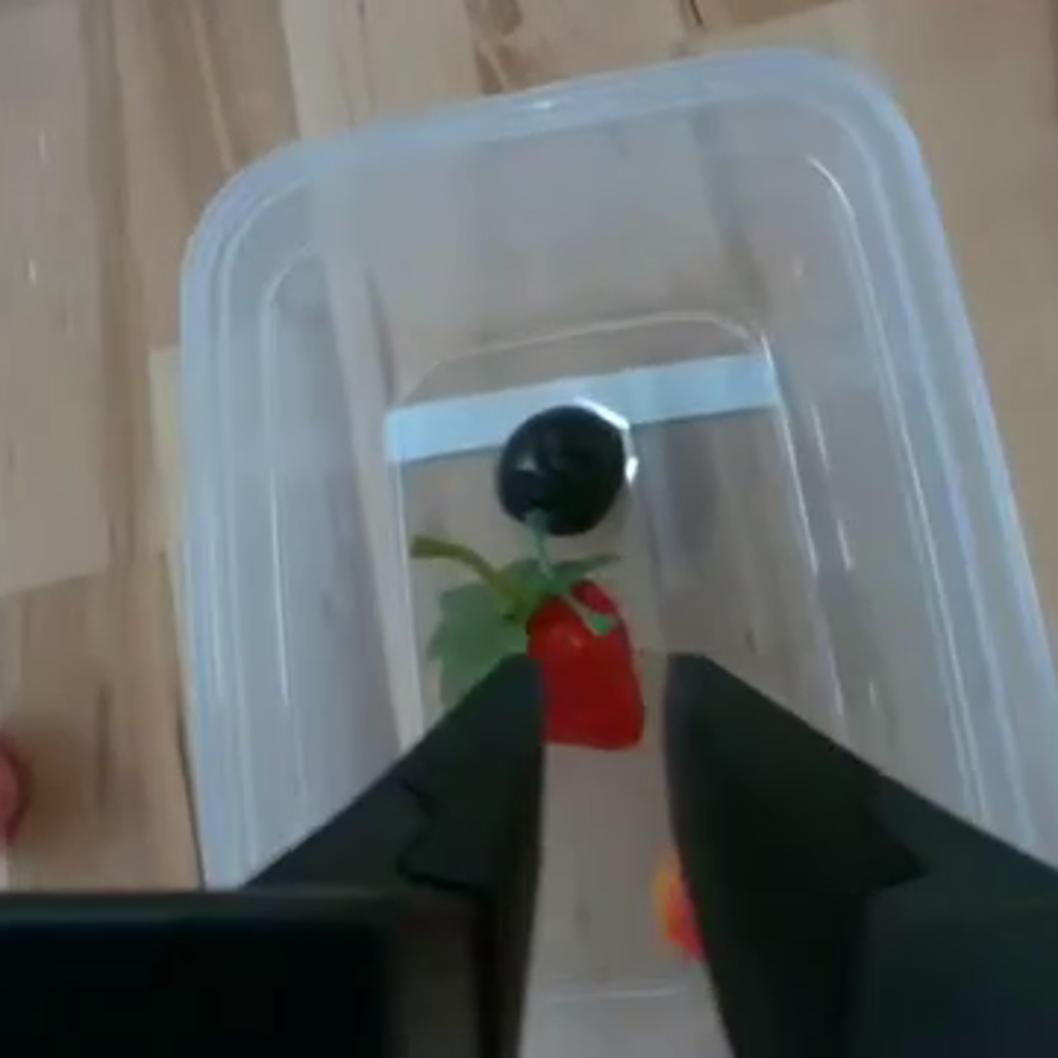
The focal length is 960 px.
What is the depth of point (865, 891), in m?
0.058
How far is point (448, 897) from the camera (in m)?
0.054
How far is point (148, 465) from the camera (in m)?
0.215
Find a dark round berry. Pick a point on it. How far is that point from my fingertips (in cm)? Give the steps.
Where the fingertips would meet: pixel (621, 704), depth ≈ 11.0 cm
Dark round berry: pixel (565, 465), depth ≈ 18.1 cm
Ahead = object depth - fingertip depth = 18.1 - 11.0 = 7.1 cm
Right of the fingertips ≈ -0.4 cm
Down from the fingertips ≈ -3.3 cm
Distance = √(ahead² + right² + down²) = √(7.1² + (-0.4)² + (-3.3)²) = 7.8 cm
